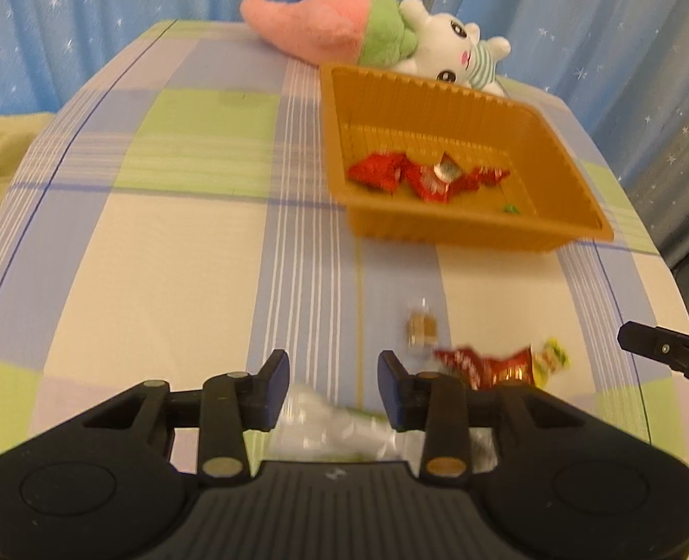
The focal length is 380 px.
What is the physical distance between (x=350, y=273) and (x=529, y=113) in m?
0.312

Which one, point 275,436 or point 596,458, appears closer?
point 596,458

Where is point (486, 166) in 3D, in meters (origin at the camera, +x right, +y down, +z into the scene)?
(0.167, -0.132, 0.413)

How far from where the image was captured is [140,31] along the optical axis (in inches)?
22.42

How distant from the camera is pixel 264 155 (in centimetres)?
35.3

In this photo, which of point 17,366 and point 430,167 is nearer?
point 17,366

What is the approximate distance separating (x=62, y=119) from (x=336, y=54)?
1.139 ft

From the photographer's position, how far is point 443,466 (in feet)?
0.205

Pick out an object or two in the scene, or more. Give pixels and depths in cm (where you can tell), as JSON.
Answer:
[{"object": "orange tray", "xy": [453, 229]}, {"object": "small brown sweet", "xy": [423, 328], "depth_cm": 27.2}, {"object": "clear wrapper", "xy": [325, 428]}, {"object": "table", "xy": [151, 270], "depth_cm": 26.5}, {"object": "small green candy", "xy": [511, 208]}, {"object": "plush rabbit", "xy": [377, 39], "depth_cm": 39.7}]

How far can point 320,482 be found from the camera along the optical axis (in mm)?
58

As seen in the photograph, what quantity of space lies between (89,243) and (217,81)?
27.2 centimetres

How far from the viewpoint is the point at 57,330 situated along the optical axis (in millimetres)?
221

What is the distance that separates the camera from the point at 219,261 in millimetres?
282

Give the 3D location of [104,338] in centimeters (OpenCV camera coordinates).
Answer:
(-16.8, 4.2, 22.8)

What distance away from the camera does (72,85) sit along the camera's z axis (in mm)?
624

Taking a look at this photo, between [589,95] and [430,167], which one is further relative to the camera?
[589,95]

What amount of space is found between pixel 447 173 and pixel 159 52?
45.1cm

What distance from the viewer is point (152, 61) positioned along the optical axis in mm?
426
